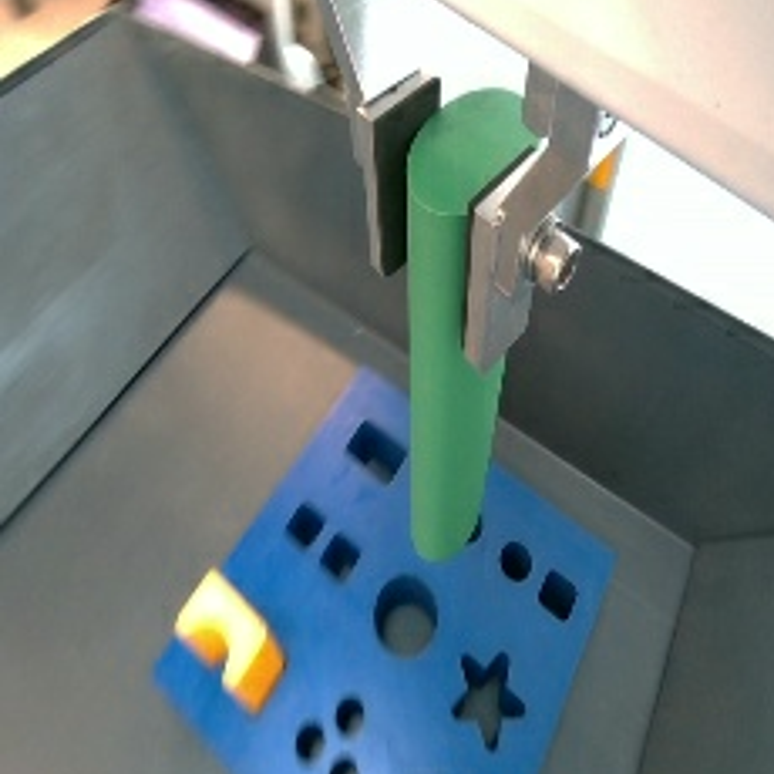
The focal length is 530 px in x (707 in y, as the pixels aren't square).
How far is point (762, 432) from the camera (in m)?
0.36
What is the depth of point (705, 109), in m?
0.07
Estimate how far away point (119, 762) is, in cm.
36.2
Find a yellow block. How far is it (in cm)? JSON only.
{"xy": [217, 620], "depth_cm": 30.5}
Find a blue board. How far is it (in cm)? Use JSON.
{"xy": [408, 681], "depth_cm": 33.9}
